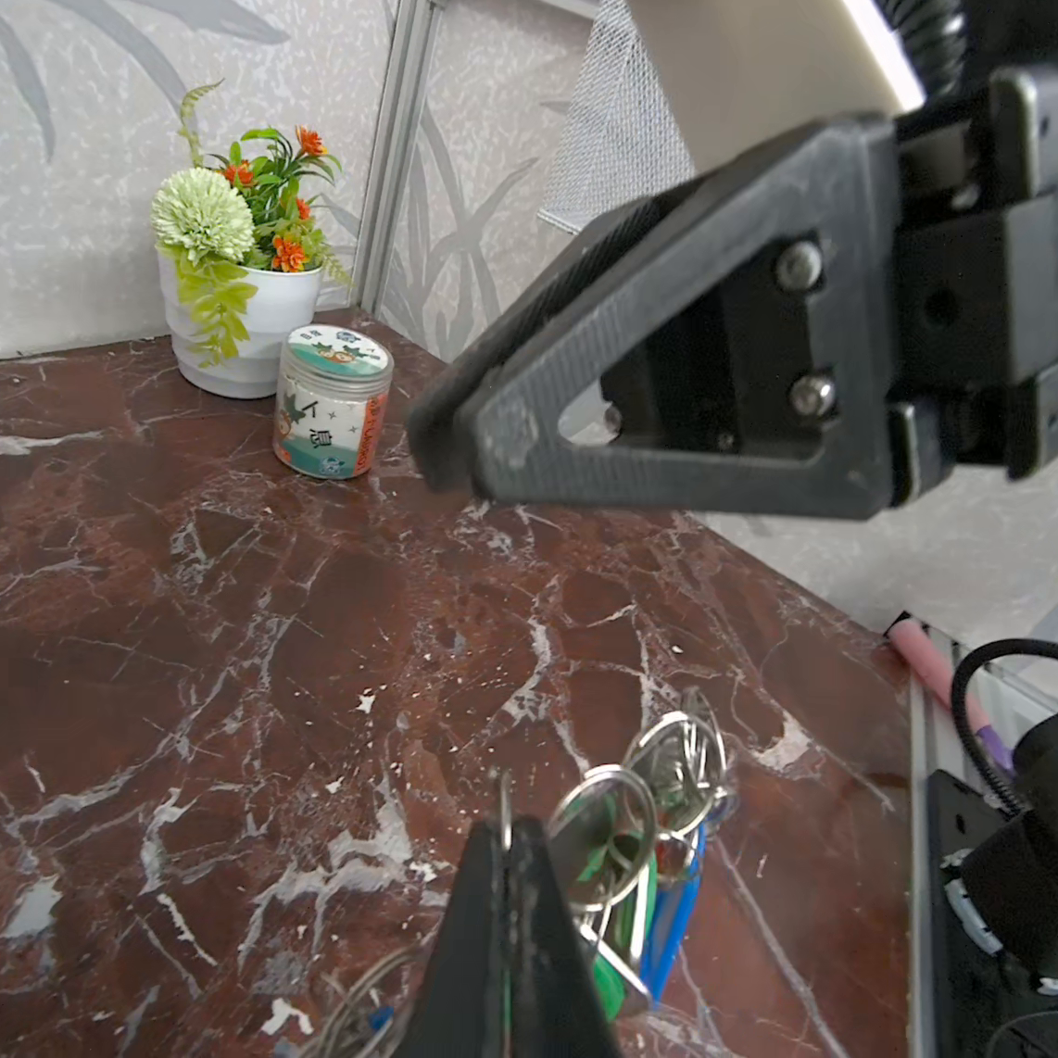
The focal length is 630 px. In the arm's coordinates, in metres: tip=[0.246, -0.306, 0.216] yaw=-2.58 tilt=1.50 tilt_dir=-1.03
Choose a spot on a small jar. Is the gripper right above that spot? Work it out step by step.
Small jar: at (333, 398)
Where the gripper would land: below the image
Gap right in the image ≈ -0.092 m
Gap up in the image ≈ 0.378 m
Image right, in the arm's axes = (cos(yaw), sin(yaw)) = (cos(-2.58), sin(-2.58)) = (-0.846, -0.533)
Image up, in the arm's axes = (-sin(yaw), cos(yaw)) = (0.533, -0.846)
Move = gap right * image right + gap up * image up = -0.092 * (-0.846, -0.533) + 0.378 * (0.533, -0.846) = (0.279, -0.271) m
Target = tip + move = (0.246, -0.306) + (0.279, -0.271) = (0.525, -0.577) m
Length of the move = sqrt(0.279^2 + (-0.271)^2) = 0.389 m
Lined up (within 0.02 m)? 0.389 >= 0.02, so no
